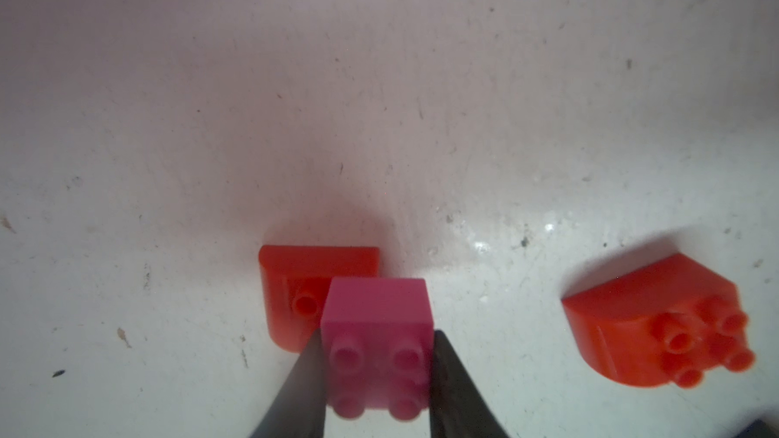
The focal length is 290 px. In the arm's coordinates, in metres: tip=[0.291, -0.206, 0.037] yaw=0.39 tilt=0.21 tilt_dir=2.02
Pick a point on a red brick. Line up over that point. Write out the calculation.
Red brick: pixel (288, 286)
Going straight down, the gripper lands at: (373, 346)
Gap right in the picture ≈ -0.031 m
Gap up in the picture ≈ 0.013 m
Picture right, in the arm's axes = (cos(yaw), sin(yaw)) = (cos(0.39), sin(0.39)) = (0.925, 0.380)
Picture up, in the arm's axes = (-sin(yaw), cos(yaw)) = (-0.380, 0.925)
Move = gap right × picture right + gap up × picture up = -0.031 × (0.925, 0.380) + 0.013 × (-0.380, 0.925) = (-0.034, 0.000) m
New position = tip + move = (0.291, -0.206) + (-0.034, 0.000) = (0.257, -0.206) m
Distance to move = √((-0.034)² + 0.000²) = 0.034 m
Lined up to begin with (within 0.02 m)? 0.034 ≥ 0.02, so no
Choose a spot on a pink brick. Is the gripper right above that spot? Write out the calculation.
Pink brick: pixel (377, 308)
Going straight down, the gripper lands at: (373, 346)
Gap right in the picture ≈ 0.001 m
Gap up in the picture ≈ 0.019 m
Picture right, in the arm's axes = (cos(yaw), sin(yaw)) = (cos(0.39), sin(0.39)) = (0.925, 0.380)
Picture up, in the arm's axes = (-sin(yaw), cos(yaw)) = (-0.380, 0.925)
Move = gap right × picture right + gap up × picture up = 0.001 × (0.925, 0.380) + 0.019 × (-0.380, 0.925) = (-0.006, 0.018) m
New position = tip + move = (0.291, -0.206) + (-0.006, 0.018) = (0.285, -0.188) m
Distance to move = √((-0.006)² + 0.018²) = 0.019 m
Lined up (within 0.02 m)? 0.019 < 0.02, so yes
